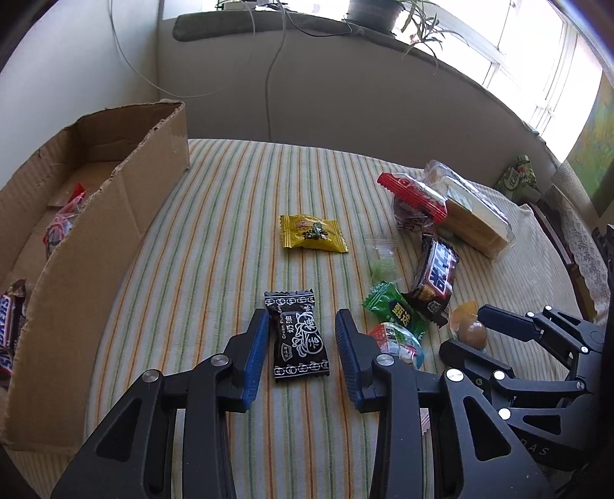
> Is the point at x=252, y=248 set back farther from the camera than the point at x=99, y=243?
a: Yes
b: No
a
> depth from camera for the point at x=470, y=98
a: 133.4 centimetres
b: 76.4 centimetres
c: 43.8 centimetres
c
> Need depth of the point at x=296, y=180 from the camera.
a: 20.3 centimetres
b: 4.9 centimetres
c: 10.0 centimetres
a
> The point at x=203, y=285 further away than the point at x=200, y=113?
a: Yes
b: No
b
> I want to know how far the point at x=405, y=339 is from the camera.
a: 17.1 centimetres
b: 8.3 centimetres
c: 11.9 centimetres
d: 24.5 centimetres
c
